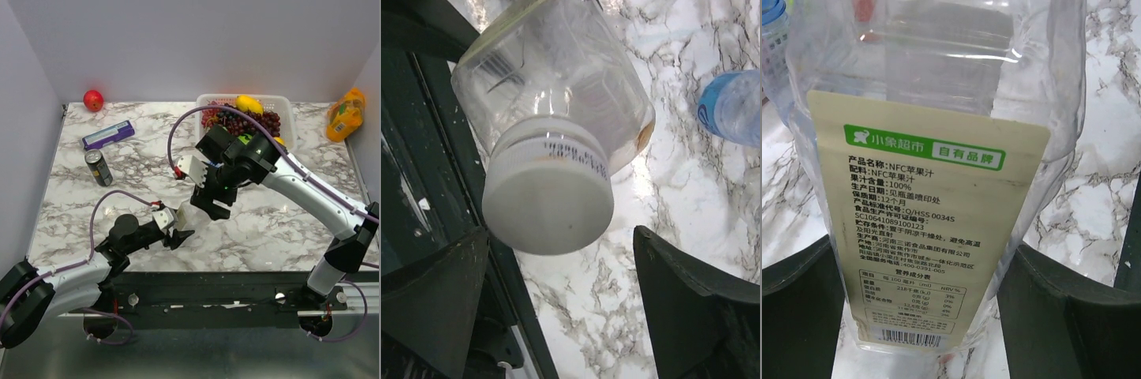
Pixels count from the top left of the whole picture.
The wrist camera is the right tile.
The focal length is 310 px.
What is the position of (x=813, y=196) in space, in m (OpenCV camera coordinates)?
(-0.133, 0.006, 0.291)

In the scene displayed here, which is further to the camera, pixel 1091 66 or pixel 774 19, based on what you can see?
pixel 1091 66

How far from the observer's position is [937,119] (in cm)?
6.3

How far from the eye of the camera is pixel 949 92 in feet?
0.205

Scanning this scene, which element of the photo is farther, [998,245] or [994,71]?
[998,245]

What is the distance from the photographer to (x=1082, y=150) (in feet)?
1.049

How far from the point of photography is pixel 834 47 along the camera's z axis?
0.065 meters

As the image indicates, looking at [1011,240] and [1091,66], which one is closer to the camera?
[1011,240]

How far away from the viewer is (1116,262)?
25.4cm

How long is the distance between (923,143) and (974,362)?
19.7 cm

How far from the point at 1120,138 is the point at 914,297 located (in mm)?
303

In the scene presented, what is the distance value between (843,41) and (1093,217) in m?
0.265

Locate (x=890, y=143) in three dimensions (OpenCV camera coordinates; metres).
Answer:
(-0.014, -0.010, 0.068)

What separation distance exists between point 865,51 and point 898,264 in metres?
0.064

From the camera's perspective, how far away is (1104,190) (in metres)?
0.293

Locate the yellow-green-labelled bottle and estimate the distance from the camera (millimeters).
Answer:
[934, 237], 88 millimeters

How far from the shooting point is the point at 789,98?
22.1 cm

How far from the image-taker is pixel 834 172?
0.075 meters
